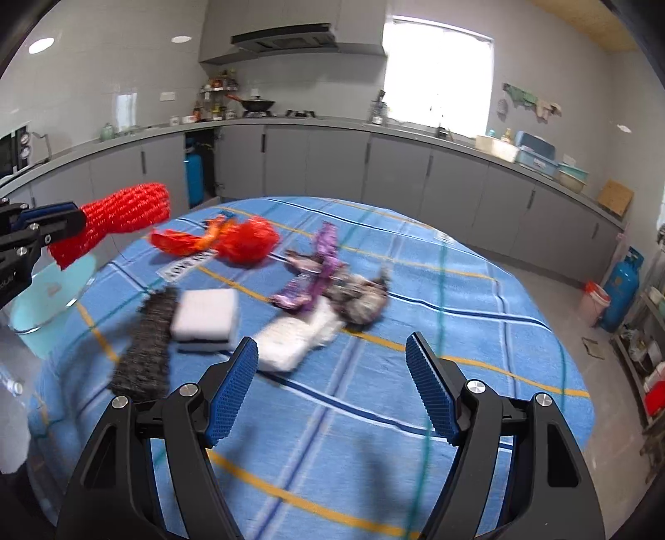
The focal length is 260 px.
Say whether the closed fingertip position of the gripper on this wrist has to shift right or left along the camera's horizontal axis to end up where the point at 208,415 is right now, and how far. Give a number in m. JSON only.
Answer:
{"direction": "left", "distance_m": 0.037}

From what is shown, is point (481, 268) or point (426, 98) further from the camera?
point (426, 98)

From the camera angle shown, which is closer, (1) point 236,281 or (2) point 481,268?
(1) point 236,281

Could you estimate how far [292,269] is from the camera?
31.9 cm

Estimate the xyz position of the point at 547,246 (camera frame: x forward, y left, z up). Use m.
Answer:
(1.517, -1.774, 0.208)

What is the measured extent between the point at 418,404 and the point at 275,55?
9.352 feet

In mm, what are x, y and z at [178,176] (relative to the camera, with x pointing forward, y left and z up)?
(1547, 1099, 699)

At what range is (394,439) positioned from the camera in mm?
144

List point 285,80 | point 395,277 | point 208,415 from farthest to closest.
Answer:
1. point 285,80
2. point 395,277
3. point 208,415

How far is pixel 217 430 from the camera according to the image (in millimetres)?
60

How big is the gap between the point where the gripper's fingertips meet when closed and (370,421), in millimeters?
80

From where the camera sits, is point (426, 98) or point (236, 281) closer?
point (236, 281)

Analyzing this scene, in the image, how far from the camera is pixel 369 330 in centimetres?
24.0

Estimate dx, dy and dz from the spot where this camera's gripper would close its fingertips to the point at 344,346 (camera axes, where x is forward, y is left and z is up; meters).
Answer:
(0.093, -0.012, -0.029)

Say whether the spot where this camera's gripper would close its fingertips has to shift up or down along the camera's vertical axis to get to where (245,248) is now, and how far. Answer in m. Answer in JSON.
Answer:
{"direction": "up", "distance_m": 0.066}

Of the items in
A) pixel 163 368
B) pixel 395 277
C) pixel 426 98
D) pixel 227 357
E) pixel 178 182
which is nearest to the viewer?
pixel 163 368

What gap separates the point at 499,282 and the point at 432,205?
1.560 meters

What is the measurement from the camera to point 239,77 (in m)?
2.001

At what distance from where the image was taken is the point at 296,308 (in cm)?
21.7

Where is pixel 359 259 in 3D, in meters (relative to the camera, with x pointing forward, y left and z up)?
(0.355, -0.042, 0.018)

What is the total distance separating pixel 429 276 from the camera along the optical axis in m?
0.327

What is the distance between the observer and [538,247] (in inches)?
61.13

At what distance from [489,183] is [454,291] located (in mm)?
1658

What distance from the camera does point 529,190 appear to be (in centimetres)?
137.6

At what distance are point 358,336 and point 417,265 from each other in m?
0.169

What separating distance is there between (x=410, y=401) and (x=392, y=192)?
5.727ft

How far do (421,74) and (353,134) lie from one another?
3.252 feet
